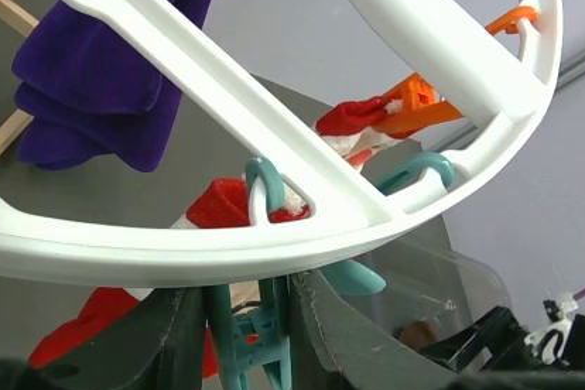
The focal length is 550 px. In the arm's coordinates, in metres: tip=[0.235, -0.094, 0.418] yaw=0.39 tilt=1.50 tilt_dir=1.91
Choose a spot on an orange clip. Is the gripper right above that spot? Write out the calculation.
Orange clip: pixel (423, 110)
Going straight down, the gripper lands at: (246, 266)
Offset right in the image: about 0.063 m
Offset up in the image: about 0.075 m
Image right, in the arm's axes = (cos(yaw), sin(yaw)) = (cos(0.39), sin(0.39)) = (0.925, 0.380)
Image up, in the arm's axes = (-sin(yaw), cos(yaw)) = (-0.380, 0.925)
Move = offset right * image right + offset up * image up = 0.063 * (0.925, 0.380) + 0.075 * (-0.380, 0.925) = (0.030, 0.093) m
Target = tip + move = (0.235, -0.094) + (0.030, 0.093) = (0.265, -0.001) m
Length of the move = sqrt(0.030^2 + 0.093^2) = 0.098 m
Lined up (within 0.02 m)? 0.098 >= 0.02, so no
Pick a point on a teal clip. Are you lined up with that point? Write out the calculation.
Teal clip: pixel (428, 160)
Going straight down, the gripper lands at: (246, 266)
Offset right in the image: about 0.030 m
Offset up in the image: about 0.022 m
Image right, in the arm's axes = (cos(yaw), sin(yaw)) = (cos(0.39), sin(0.39)) = (0.925, 0.380)
Image up, in the arm's axes = (-sin(yaw), cos(yaw)) = (-0.380, 0.925)
Move = offset right * image right + offset up * image up = 0.030 * (0.925, 0.380) + 0.022 * (-0.380, 0.925) = (0.019, 0.032) m
Target = tip + move = (0.235, -0.094) + (0.019, 0.032) = (0.254, -0.062) m
Length of the move = sqrt(0.019^2 + 0.032^2) = 0.037 m
Lined up (within 0.02 m)? 0.037 >= 0.02, so no
